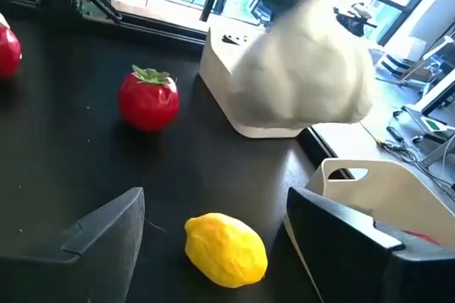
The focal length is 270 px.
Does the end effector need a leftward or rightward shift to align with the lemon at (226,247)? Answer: right
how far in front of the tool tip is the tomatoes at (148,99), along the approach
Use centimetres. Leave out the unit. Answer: 18.5
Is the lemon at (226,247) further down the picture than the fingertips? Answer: yes
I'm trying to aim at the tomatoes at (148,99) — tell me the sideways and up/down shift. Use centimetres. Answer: left 5.9, up 0.8
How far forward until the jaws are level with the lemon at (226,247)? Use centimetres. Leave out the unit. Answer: 6.5
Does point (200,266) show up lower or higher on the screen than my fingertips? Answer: lower
